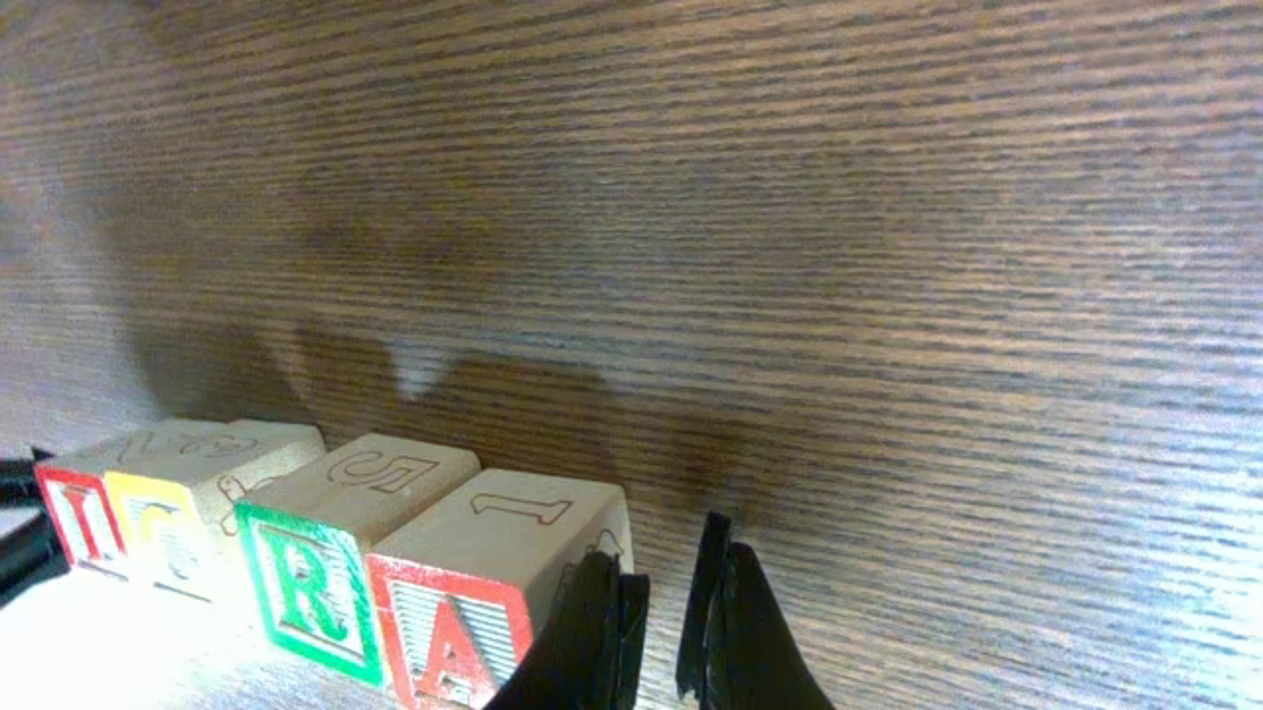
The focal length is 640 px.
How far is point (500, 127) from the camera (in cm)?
10.3
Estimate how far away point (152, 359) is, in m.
0.168
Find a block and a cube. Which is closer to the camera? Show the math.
Block: pixel (470, 568), depth ≈ 9.0 cm
Cube: pixel (68, 474), depth ≈ 13.8 cm
Comparison: 9.0 < 13.8
Answer: block
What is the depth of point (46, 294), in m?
0.183
